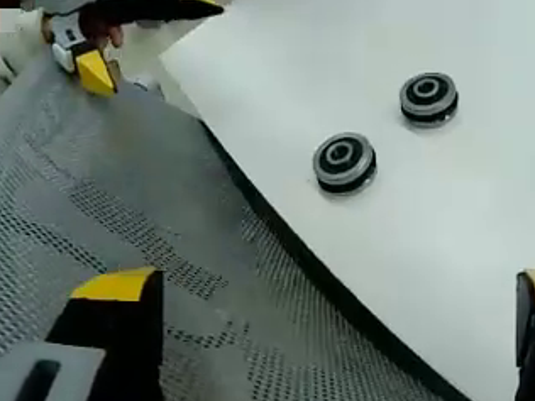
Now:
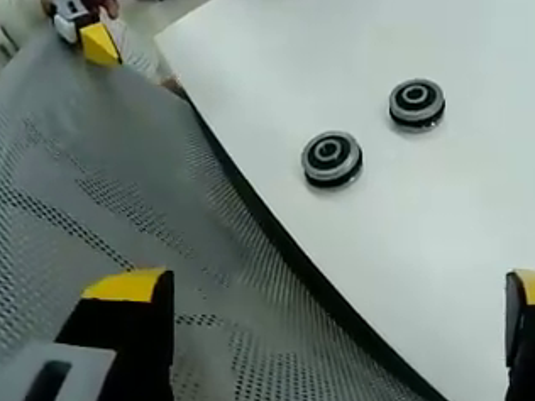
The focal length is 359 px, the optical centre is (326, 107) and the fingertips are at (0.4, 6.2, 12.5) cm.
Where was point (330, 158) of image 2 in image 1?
[343, 161]
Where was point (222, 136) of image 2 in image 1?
[230, 147]
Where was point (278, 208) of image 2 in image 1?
[292, 218]
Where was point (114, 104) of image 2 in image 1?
[115, 124]
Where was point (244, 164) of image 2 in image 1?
[254, 175]
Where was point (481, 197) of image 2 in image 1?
[498, 190]
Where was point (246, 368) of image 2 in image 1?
[262, 383]
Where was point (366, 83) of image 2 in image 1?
[373, 84]
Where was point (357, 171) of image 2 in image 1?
[371, 173]
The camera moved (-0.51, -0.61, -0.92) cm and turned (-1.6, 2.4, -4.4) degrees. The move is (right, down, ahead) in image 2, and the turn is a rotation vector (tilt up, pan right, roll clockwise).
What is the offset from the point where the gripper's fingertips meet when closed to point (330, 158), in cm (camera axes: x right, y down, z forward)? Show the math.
Same point in image 1: (343, 161)
Lens distortion: small
Without the rotation = (343, 161) rotated by (1.6, -2.4, 4.4) degrees = (324, 151)
Disparity in y = 151 − 158 = -7 px, too small to triangulate
Depth by eye ≈ 24.6 cm
Right of the camera = (x − centre x) × depth / focal length = (330 − 326) × 24.6 / 359 = 0.3 cm
Down from the camera = (y − centre y) × depth / focal length = (158 − 107) × 24.6 / 359 = 3.5 cm
From the fingertips = (right, down, depth) − fingertips = (0.3, 3.5, 24.6) − (0.4, 6.2, 12.5) = (-0.1, -2.7, 12.1) cm
Between the fingers? no
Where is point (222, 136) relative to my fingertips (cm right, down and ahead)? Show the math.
Same point in image 1: (230, 147)
Lens distortion: too large to triangulate
Depth by eye ≈ 32.9 cm
Right of the camera ≈ -9.8 cm
Down from the camera ≈ 2.7 cm
From the fingertips = (right, down, depth) − fingertips = (-9.8, 2.7, 32.9) − (0.4, 6.2, 12.5) = (-10.2, -3.5, 20.4) cm
Between the fingers? no
